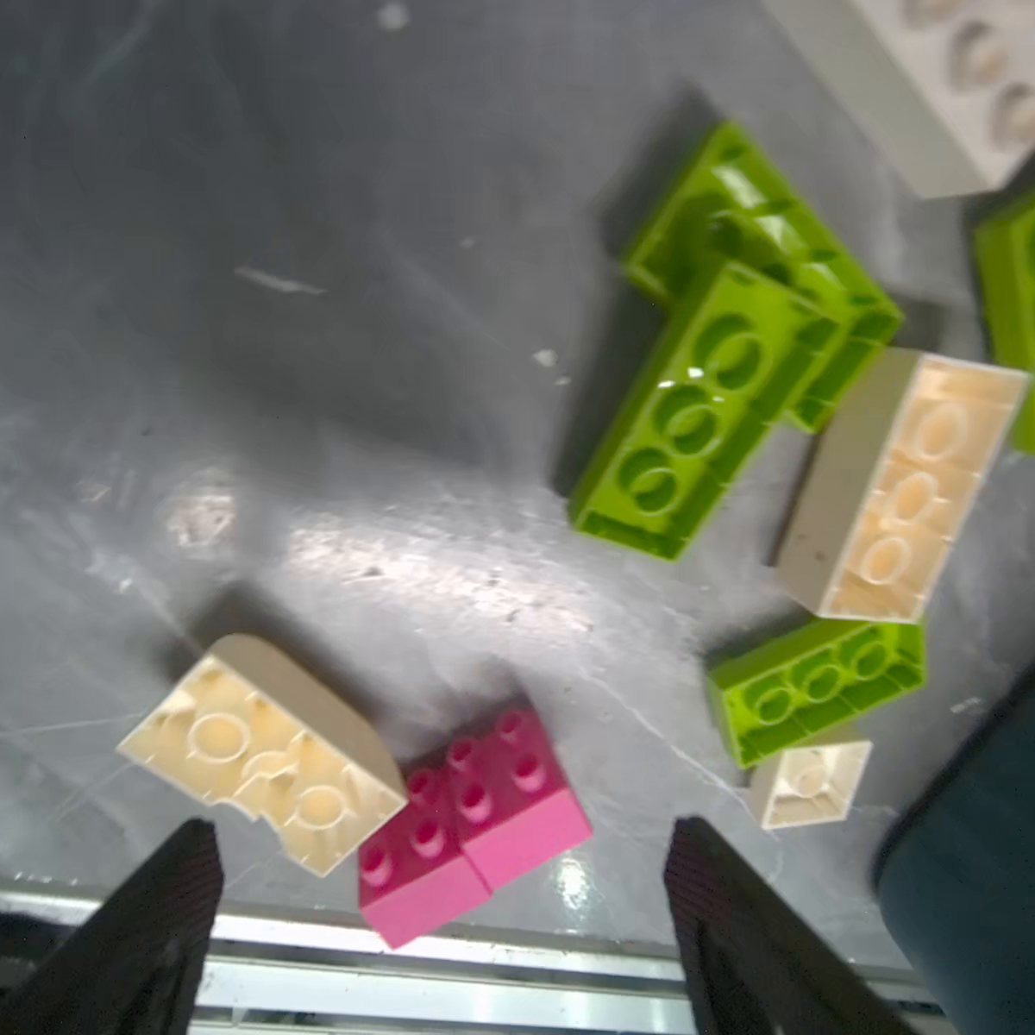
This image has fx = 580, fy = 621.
If the wrist camera rolled 180 degrees about its lens axis, on which side of the lime oblong brick @ (824,674) would the small pink lego @ (520,821) appear, left or right? Right
If I tell a helper to swap the small pink lego @ (520,821) with the lime oblong brick @ (824,674), in which direction would they carry the small pink lego @ (520,821) across the image, left or right? Right
